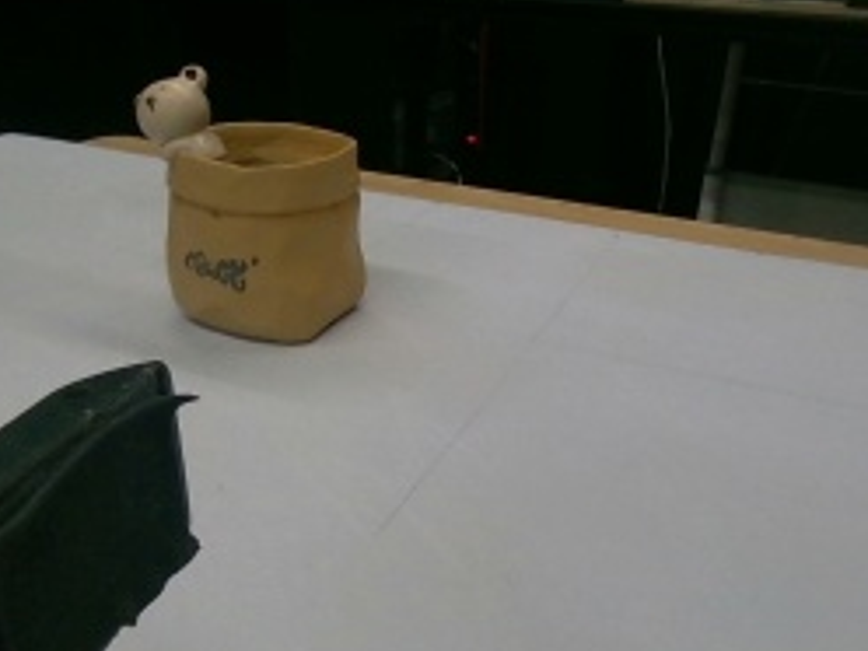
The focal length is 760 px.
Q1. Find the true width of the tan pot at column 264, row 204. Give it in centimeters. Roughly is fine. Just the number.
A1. 8

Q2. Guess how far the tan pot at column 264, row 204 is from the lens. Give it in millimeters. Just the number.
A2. 293

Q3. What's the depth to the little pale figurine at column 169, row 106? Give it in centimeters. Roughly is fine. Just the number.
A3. 29

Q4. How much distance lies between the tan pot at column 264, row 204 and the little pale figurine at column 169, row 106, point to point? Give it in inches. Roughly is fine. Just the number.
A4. 2

